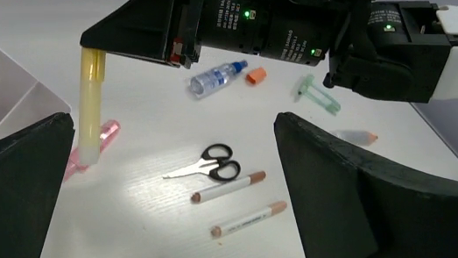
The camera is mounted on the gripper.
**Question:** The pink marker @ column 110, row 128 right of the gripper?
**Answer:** No.

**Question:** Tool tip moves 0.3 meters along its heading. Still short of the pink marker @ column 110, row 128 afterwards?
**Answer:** No.

